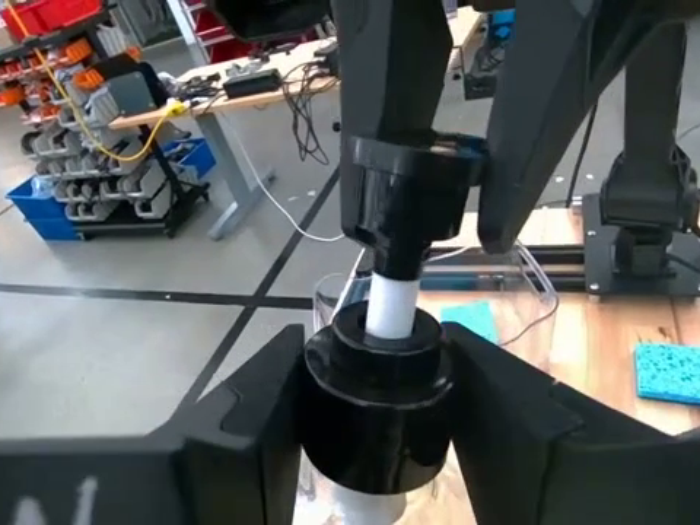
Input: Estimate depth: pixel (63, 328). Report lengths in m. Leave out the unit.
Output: 2.461
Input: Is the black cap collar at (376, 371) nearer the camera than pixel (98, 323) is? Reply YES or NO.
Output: YES.
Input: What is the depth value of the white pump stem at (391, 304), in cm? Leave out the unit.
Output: 8.4
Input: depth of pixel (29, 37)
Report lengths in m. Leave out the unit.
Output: 2.237
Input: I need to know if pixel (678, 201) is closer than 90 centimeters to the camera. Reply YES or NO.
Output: YES.
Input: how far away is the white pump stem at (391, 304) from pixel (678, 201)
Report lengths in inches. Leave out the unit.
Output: 20.3
